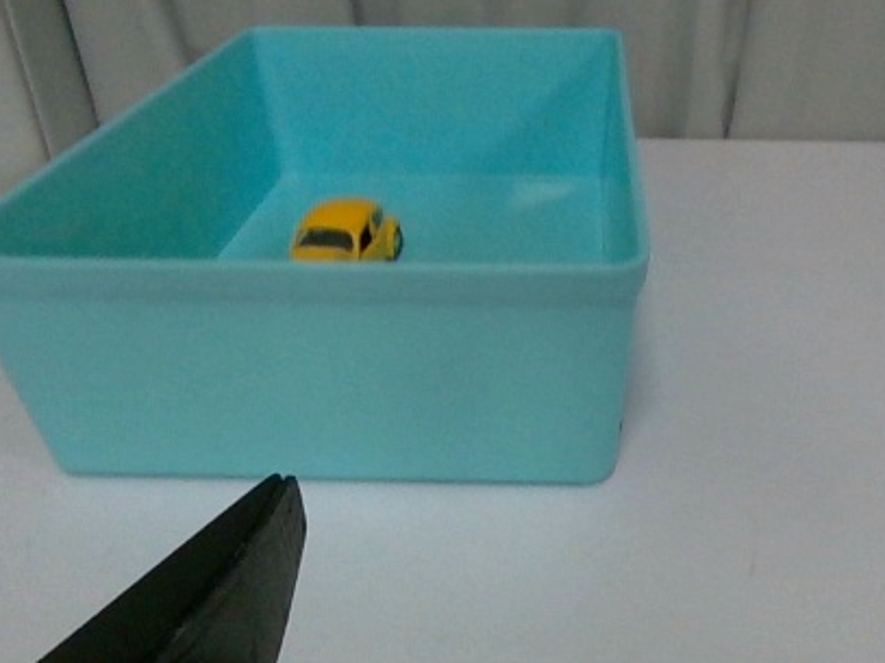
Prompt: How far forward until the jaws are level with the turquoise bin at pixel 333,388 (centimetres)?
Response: 18.7

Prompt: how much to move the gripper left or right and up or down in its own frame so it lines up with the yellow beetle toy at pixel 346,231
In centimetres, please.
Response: left by 12.5; down by 13.5

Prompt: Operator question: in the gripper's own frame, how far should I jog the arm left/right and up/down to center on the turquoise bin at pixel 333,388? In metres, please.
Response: left by 0.093; down by 0.122

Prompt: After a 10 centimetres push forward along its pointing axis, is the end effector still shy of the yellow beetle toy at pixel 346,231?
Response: Yes

